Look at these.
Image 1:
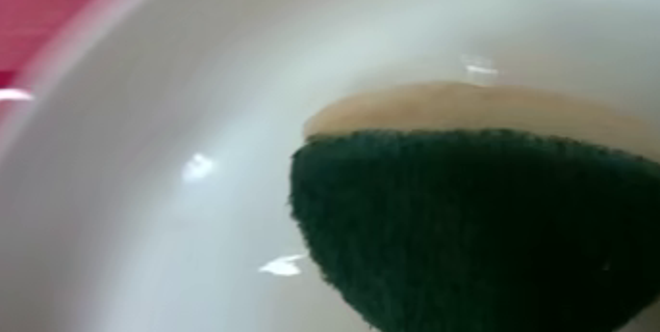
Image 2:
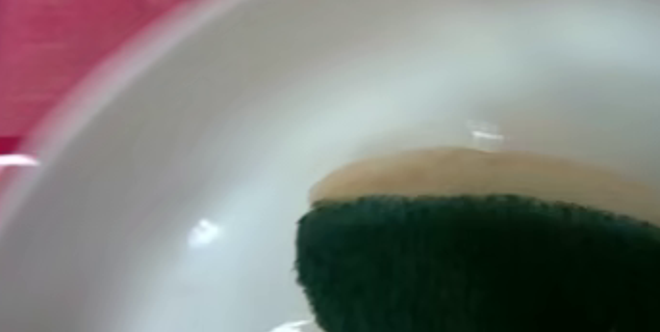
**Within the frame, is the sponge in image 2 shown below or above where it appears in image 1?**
below

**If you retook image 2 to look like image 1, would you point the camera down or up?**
down

